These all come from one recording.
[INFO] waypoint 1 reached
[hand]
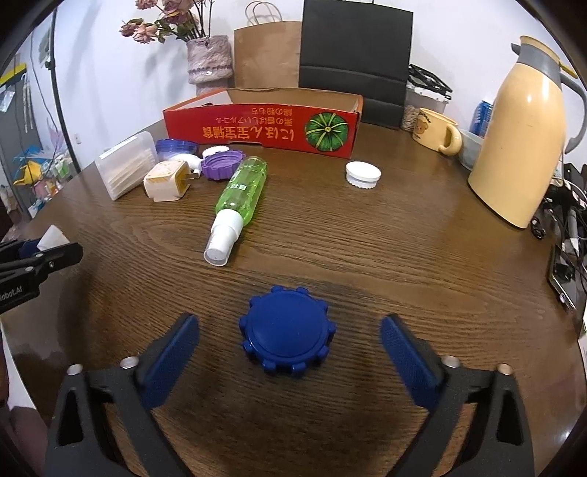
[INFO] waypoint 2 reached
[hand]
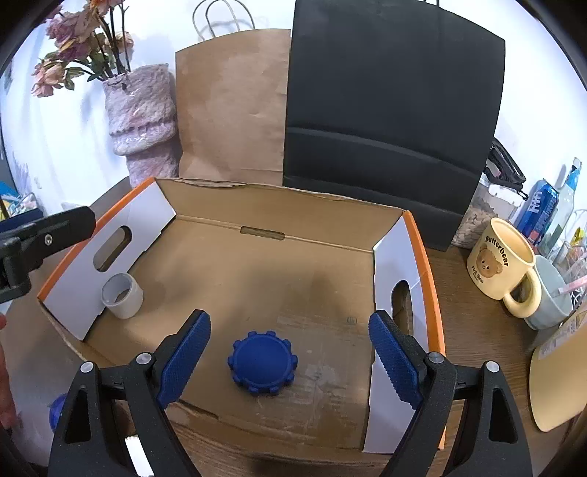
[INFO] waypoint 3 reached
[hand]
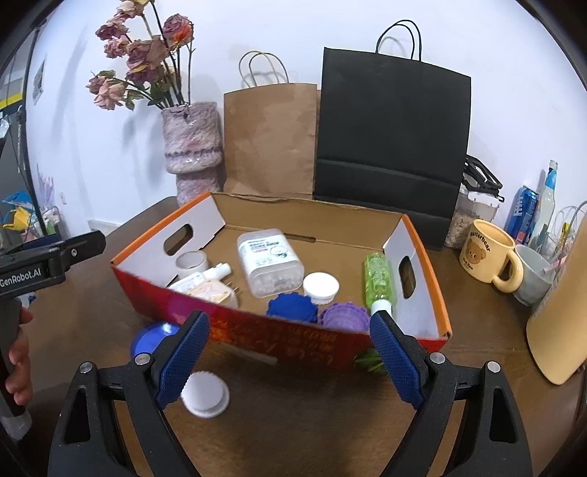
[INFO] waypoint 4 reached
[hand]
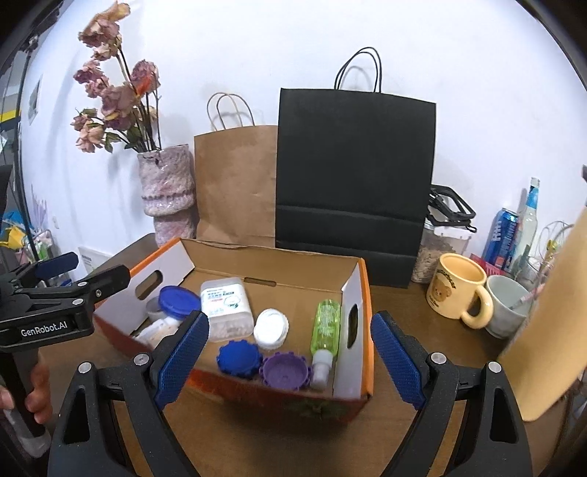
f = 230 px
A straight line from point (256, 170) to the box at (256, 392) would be 35.7 cm long.
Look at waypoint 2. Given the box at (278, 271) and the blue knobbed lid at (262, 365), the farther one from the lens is the box.
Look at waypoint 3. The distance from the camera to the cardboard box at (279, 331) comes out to 15.4 cm.
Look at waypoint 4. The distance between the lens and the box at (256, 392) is 15.3 cm.
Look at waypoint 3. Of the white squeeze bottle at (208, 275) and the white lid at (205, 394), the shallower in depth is the white lid.
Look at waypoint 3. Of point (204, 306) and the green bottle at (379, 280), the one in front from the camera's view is point (204, 306).
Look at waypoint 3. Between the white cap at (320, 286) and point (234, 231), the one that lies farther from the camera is point (234, 231).
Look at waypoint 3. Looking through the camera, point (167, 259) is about 26.4 cm away.
